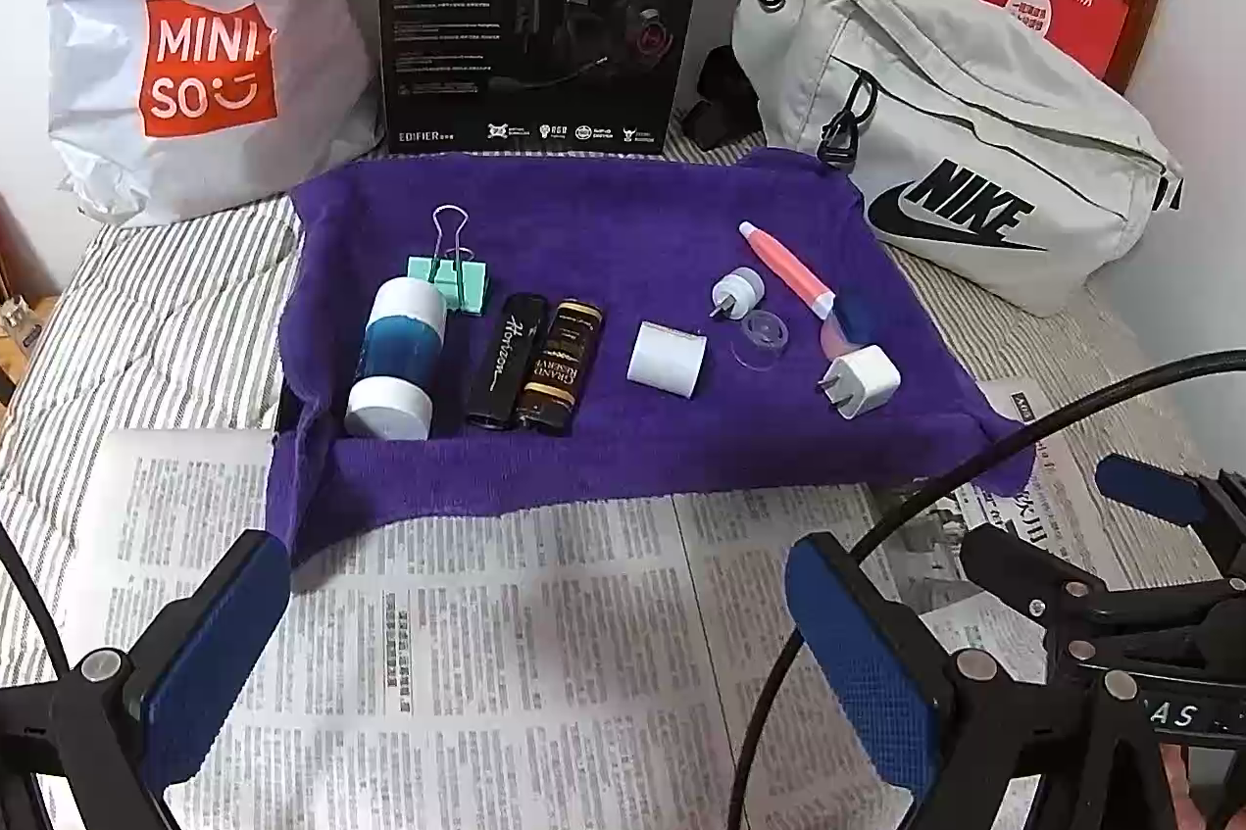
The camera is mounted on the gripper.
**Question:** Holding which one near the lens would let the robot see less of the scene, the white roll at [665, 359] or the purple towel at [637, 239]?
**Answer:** the purple towel

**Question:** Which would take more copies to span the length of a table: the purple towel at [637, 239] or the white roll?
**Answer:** the white roll

